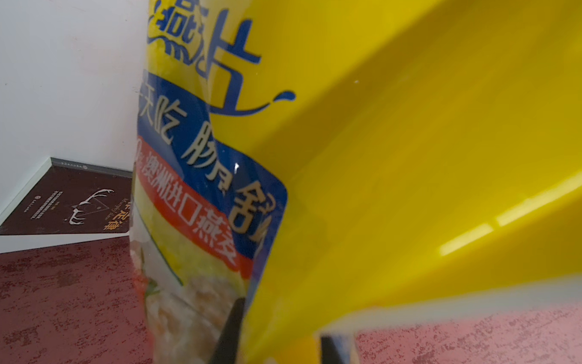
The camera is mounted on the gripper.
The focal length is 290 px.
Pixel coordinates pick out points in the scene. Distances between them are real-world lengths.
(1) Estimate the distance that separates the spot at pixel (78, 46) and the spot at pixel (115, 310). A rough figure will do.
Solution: 20 inches
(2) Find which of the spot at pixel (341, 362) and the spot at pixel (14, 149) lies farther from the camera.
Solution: the spot at pixel (14, 149)
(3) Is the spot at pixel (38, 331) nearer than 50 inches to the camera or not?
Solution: yes
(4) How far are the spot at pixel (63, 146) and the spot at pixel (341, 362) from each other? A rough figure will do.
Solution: 16 inches
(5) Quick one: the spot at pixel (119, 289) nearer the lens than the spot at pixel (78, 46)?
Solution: no
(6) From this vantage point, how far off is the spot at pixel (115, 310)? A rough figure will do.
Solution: 23 inches
